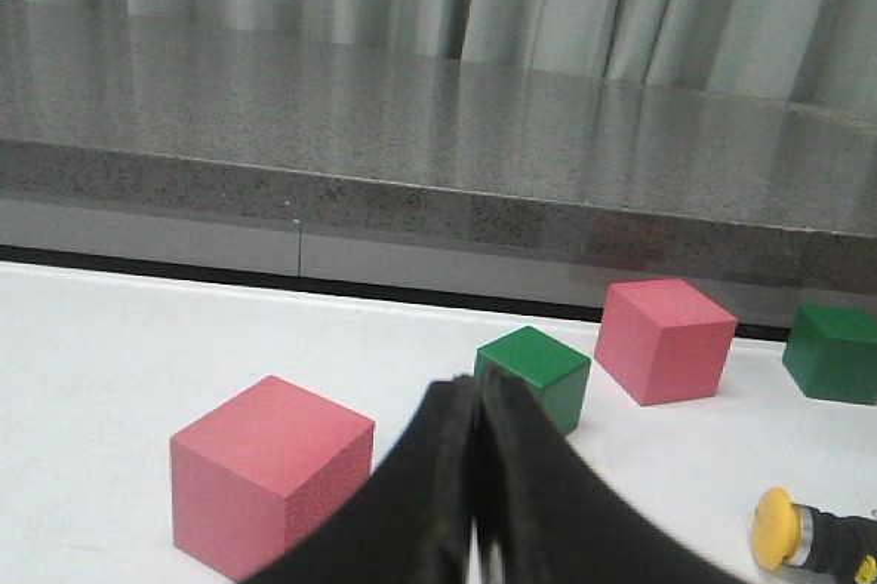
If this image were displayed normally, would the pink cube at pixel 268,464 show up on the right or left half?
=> Left
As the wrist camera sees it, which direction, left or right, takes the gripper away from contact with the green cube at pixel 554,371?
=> Left
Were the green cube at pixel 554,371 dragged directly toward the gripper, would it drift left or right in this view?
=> Left
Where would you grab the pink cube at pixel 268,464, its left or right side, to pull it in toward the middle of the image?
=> Right
